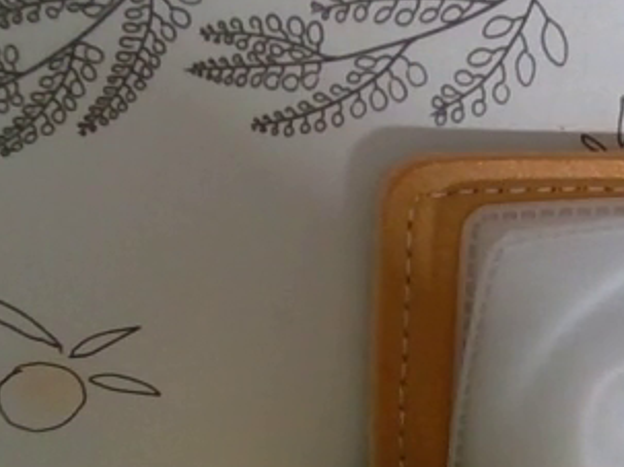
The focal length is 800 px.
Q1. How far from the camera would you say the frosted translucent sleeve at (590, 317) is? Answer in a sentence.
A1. The z-distance from the camera to the frosted translucent sleeve at (590, 317) is 88 mm.

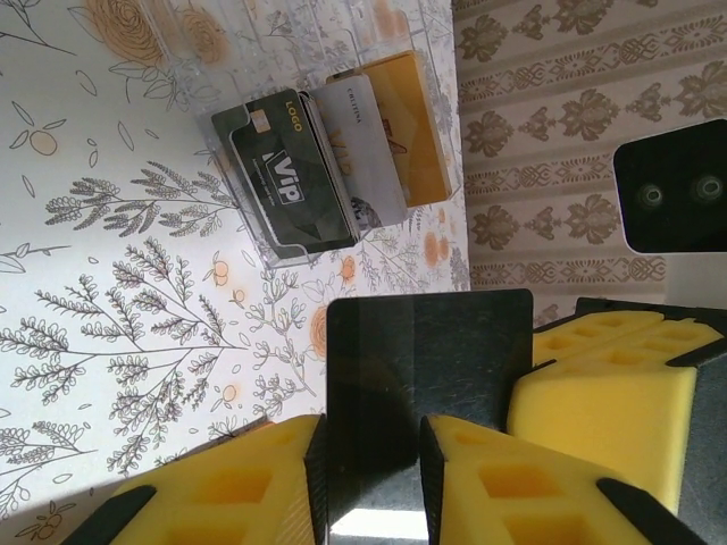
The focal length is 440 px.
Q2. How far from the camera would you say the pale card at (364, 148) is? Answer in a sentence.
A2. The z-distance from the camera to the pale card at (364, 148) is 247 mm.

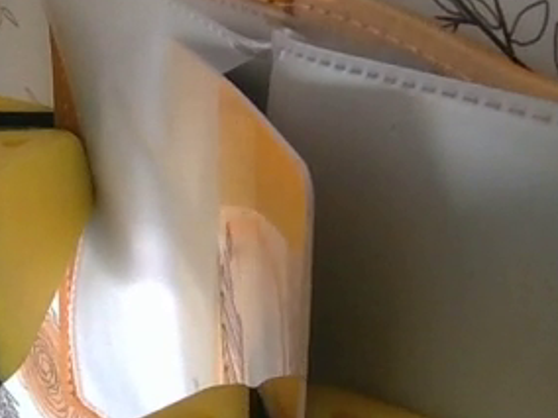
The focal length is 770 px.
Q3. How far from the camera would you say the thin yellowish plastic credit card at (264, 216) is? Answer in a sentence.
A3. The z-distance from the camera to the thin yellowish plastic credit card at (264, 216) is 87 mm.

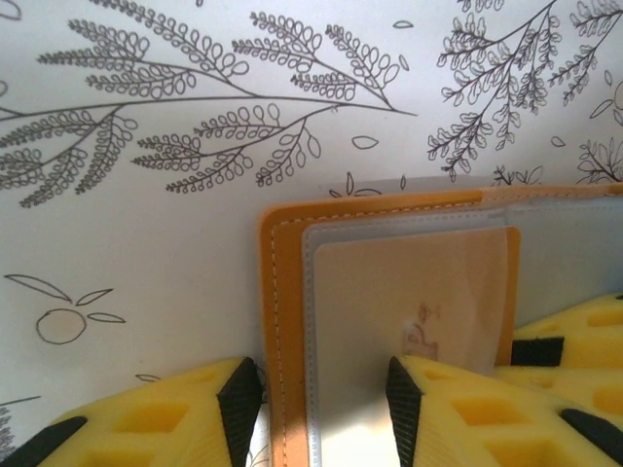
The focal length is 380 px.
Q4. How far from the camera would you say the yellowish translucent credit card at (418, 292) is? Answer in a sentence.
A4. The z-distance from the camera to the yellowish translucent credit card at (418, 292) is 96 mm.

